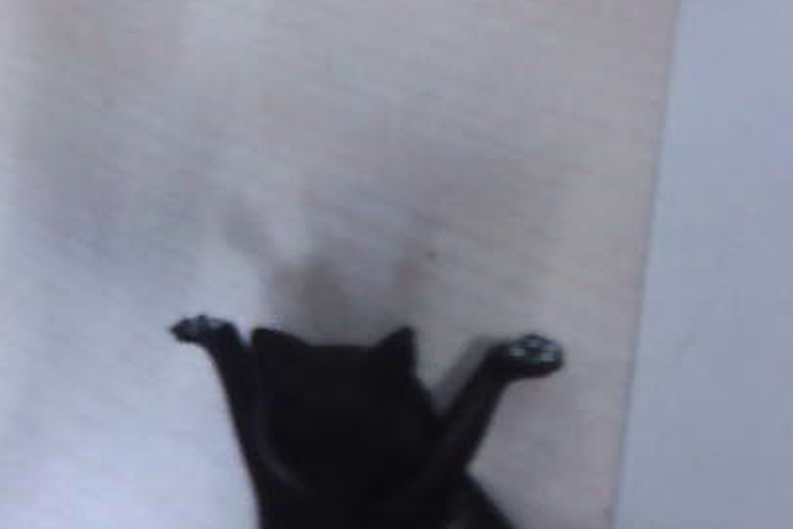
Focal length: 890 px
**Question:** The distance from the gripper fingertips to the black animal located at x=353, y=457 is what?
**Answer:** About 17 mm.

